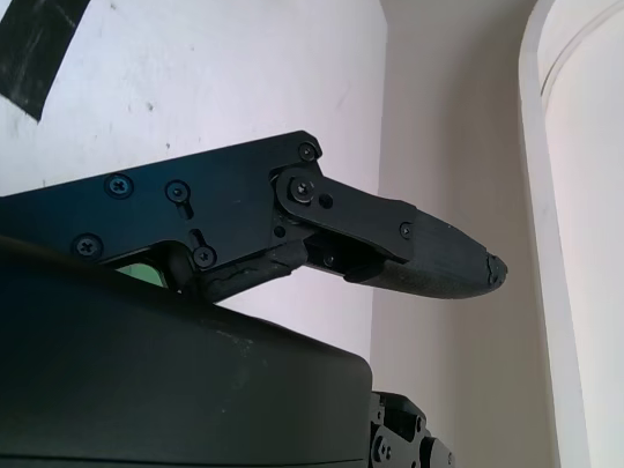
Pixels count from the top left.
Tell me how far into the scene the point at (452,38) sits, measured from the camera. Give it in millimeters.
1075mm.
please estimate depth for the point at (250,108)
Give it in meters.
0.412m.
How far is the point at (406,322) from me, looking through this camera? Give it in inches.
30.5in.
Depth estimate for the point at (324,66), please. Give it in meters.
0.615m.
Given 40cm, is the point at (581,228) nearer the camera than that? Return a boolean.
False
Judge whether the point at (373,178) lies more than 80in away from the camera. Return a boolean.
False
